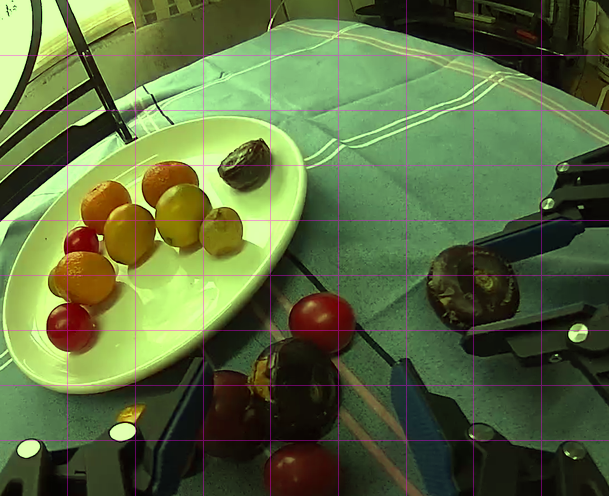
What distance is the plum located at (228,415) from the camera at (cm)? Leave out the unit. 11.4
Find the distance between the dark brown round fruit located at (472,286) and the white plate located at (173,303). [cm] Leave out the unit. 16.1
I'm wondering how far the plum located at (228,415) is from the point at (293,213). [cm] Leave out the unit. 10.5
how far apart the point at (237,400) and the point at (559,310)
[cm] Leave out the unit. 12.2
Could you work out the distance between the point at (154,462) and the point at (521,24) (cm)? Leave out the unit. 129.6
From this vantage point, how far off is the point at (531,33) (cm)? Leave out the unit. 68.1
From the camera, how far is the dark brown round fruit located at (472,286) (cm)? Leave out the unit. 12.5
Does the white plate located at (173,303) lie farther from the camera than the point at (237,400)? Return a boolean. True
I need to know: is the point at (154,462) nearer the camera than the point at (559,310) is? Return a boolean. True
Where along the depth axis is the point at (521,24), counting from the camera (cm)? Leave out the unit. 76.9
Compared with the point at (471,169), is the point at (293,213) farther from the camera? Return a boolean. False
